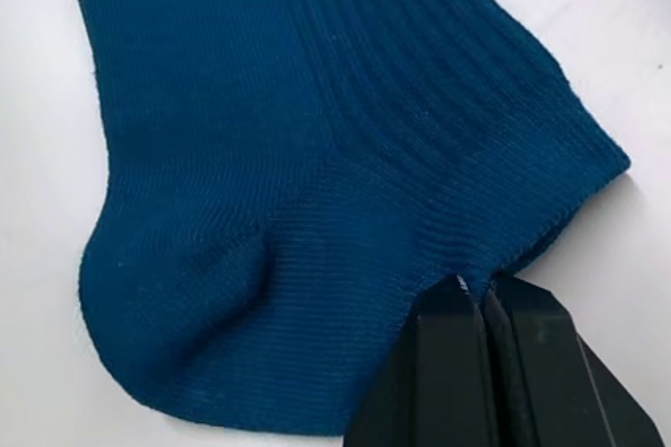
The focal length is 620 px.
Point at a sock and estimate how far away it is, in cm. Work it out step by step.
Location: (339, 132)
Opposite edges: (110, 152), (575, 99)
Size in the image = sqrt((575 - 110)**2 + (152 - 99)**2) = 468 px
Real size ~ 8.8 cm
Distance from the camera = focal length * real size / size in the image = 620 * 8.8 / 468 = 11.7 cm
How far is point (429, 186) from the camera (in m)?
0.107
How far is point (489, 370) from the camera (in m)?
0.068
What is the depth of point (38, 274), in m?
0.120
